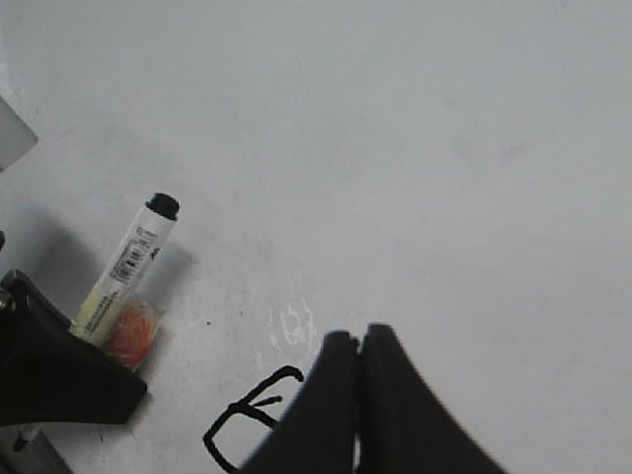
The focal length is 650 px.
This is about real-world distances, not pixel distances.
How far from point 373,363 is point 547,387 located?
0.17 metres

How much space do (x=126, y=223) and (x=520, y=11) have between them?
0.772 ft

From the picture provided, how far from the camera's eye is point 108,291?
30.6cm

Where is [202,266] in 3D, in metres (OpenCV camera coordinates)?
(-0.057, 0.015, 0.338)

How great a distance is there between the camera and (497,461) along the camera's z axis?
24.3cm

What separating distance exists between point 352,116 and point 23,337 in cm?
17.4

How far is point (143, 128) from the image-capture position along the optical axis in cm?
39.1

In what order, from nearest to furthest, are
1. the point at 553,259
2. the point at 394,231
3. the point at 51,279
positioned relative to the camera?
the point at 553,259
the point at 394,231
the point at 51,279

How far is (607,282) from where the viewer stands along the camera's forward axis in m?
0.24

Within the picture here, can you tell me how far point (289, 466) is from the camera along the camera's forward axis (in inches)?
2.93

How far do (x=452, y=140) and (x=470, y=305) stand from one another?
3.00 inches

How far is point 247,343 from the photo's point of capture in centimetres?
31.1

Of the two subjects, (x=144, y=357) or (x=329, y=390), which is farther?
(x=144, y=357)

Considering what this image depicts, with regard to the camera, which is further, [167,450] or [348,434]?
[167,450]

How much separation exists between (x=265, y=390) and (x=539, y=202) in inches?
5.73

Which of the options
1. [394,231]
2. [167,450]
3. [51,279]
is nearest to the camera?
[394,231]

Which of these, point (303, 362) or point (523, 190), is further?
point (303, 362)

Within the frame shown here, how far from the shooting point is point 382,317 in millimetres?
283

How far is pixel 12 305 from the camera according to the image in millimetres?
285

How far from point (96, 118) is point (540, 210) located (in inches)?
10.98

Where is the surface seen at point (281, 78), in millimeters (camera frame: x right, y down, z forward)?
(-19, -86, 352)

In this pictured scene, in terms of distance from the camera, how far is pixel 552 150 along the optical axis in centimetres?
26.7

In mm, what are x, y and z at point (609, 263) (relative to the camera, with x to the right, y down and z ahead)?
(112, 10, 244)
